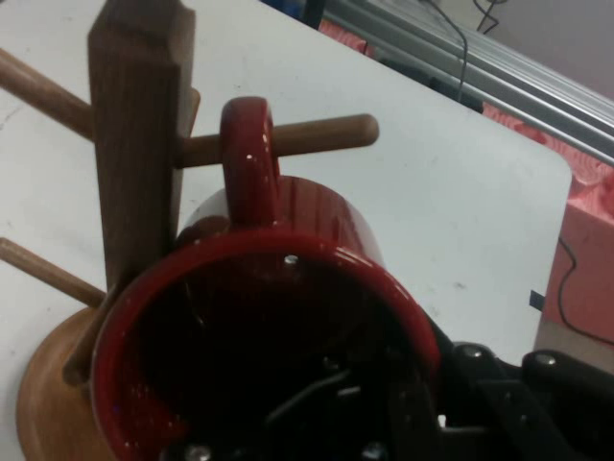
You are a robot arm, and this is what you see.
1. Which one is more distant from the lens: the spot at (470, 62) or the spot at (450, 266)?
The spot at (470, 62)
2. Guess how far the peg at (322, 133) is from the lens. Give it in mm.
152 millimetres
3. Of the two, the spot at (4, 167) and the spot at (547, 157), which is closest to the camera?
The spot at (4, 167)
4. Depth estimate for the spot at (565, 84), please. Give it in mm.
849 millimetres
